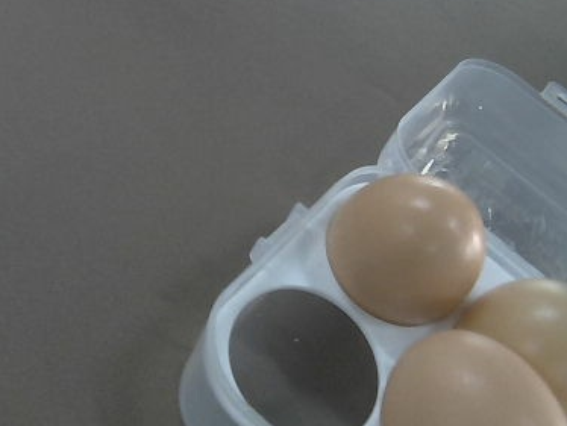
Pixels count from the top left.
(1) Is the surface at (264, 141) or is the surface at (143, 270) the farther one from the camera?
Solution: surface at (264, 141)
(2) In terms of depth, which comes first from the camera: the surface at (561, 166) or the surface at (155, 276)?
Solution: surface at (155, 276)
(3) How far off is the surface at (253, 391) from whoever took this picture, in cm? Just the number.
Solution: 20.0
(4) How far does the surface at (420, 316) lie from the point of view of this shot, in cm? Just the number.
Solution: 19.1
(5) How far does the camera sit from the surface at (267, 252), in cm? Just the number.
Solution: 19.2
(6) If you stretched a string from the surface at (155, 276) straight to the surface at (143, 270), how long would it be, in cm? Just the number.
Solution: 0.4
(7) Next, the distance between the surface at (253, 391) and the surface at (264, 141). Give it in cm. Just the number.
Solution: 10.0
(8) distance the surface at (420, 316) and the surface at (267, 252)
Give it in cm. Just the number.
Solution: 4.5
